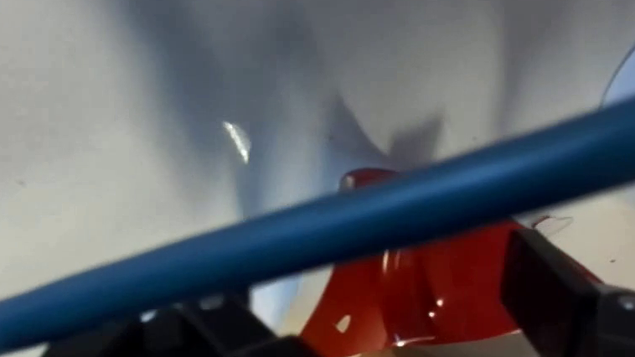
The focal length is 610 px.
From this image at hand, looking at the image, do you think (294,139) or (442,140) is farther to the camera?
(442,140)

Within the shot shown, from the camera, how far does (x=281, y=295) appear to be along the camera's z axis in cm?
19.4

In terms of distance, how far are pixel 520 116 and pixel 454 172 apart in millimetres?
148

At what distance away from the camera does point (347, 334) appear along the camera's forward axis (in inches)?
7.72

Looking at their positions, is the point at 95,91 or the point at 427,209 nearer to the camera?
the point at 427,209

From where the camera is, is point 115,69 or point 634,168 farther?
point 115,69

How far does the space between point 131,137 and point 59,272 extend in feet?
0.144

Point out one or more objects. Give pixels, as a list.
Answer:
- blue cable [264, 250]

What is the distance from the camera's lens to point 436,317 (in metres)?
0.193

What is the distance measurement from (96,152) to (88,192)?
0.011m

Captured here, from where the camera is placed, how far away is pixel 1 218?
0.150m

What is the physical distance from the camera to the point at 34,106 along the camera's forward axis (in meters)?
0.142

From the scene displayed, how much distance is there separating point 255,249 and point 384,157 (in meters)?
0.122

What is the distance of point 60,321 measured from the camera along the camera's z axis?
0.291ft

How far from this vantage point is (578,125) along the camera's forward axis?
0.210 feet

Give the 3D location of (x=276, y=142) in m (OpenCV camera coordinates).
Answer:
(-0.012, -0.010, 0.172)

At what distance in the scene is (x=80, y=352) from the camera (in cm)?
10.0

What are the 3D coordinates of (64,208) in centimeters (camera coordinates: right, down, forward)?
(-6.6, 0.8, 15.5)
